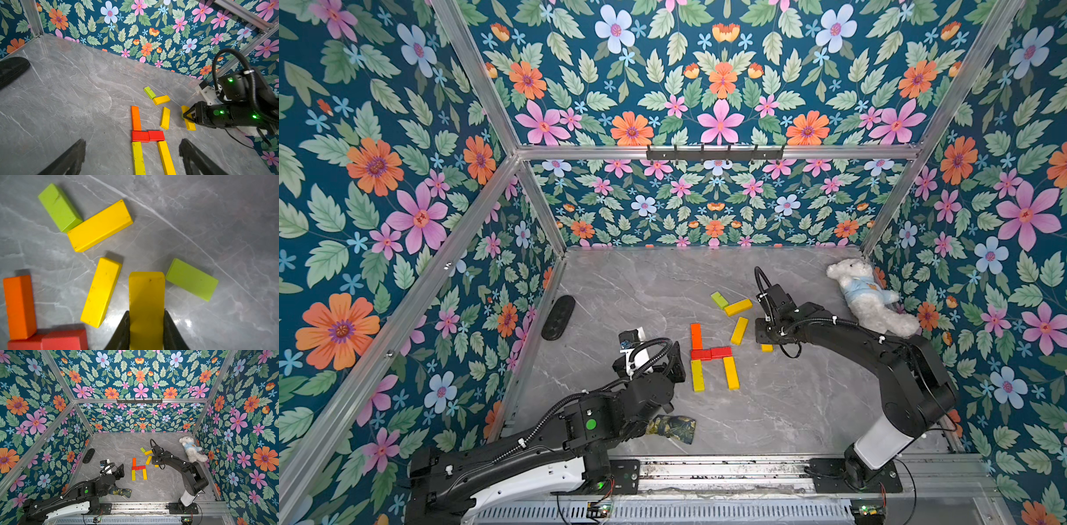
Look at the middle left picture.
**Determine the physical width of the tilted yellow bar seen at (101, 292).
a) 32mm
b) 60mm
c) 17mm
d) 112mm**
a) 32mm

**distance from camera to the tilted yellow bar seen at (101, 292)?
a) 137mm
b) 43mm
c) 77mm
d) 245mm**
a) 137mm

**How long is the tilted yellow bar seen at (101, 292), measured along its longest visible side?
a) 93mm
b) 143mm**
a) 93mm

